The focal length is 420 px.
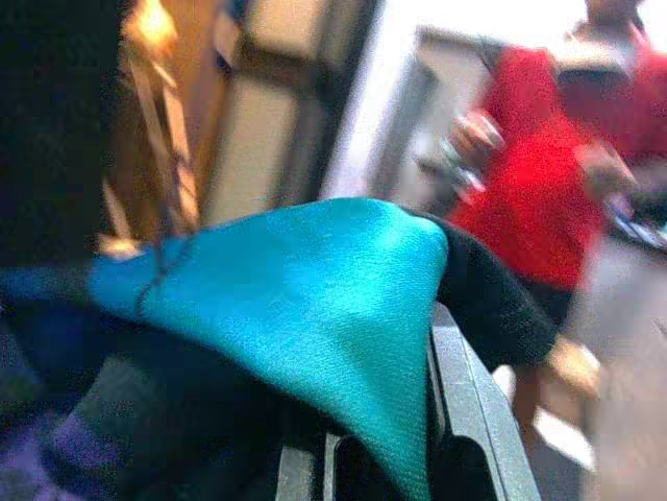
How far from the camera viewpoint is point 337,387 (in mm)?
61

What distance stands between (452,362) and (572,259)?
3.360 feet

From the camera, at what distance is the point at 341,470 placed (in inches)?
2.59

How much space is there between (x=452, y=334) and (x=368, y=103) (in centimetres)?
101.3

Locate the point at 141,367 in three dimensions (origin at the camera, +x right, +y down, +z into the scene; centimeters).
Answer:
(-3.5, 2.2, 7.8)

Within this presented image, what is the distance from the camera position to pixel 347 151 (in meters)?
1.013

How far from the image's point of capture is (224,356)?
71mm

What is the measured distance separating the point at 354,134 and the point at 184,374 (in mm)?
987

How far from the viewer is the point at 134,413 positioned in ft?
0.251

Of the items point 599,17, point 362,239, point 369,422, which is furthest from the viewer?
point 599,17

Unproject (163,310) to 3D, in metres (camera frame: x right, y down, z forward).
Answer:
(-0.031, 0.011, 0.076)

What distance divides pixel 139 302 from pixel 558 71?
1.082 metres

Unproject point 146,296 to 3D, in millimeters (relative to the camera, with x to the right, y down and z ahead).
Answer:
(-35, 9, 81)

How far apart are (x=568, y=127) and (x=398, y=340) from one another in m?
1.043

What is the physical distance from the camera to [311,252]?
8.2cm

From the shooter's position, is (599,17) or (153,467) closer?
(153,467)

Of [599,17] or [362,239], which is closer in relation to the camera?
[362,239]

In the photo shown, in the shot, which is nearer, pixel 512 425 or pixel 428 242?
pixel 512 425

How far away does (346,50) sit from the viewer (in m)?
0.908

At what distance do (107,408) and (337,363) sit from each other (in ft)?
0.157

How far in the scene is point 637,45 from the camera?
86.8 cm

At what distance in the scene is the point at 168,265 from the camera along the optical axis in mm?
92

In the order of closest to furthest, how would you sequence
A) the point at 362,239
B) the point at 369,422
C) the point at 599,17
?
the point at 369,422 → the point at 362,239 → the point at 599,17
